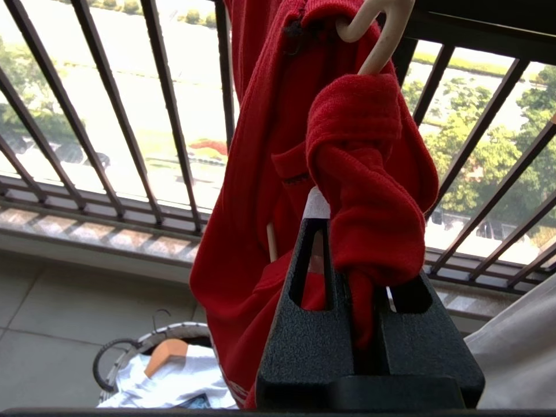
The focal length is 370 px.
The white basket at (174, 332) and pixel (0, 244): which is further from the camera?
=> pixel (0, 244)
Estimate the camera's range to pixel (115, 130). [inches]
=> approximately 37.1 inches
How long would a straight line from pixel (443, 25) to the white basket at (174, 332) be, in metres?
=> approximately 0.895 metres
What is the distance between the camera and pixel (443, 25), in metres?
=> approximately 0.472 metres
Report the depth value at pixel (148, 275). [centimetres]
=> approximately 125.8 centimetres
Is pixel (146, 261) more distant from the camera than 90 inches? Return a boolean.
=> false
